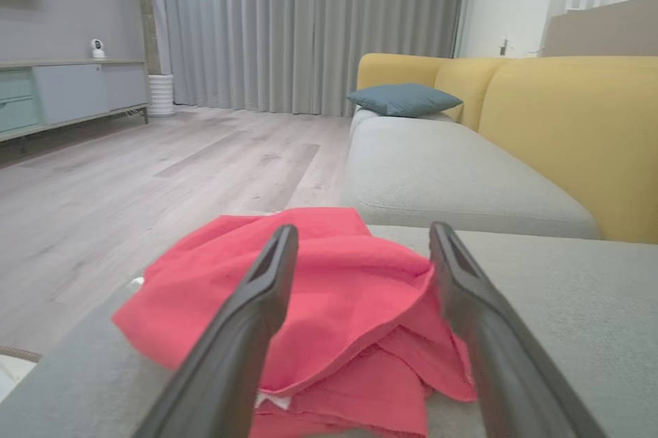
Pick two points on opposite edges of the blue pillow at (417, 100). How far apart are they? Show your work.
Real size ≈ 62.5 cm
Edge pixels: (349, 100), (461, 100)
Size in the image = 461 − 349 = 112 px
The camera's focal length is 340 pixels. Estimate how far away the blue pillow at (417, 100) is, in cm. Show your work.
Distance from the camera = focal length × real size ÷ size in the image = 340 × 62.5 ÷ 112 = 189.7 cm
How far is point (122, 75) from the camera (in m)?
2.398
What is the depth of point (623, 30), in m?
1.156
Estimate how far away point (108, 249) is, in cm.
107.3
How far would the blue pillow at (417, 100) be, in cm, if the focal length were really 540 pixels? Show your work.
Distance from the camera = focal length × real size ÷ size in the image = 540 × 62.5 ÷ 112 = 301.3 cm
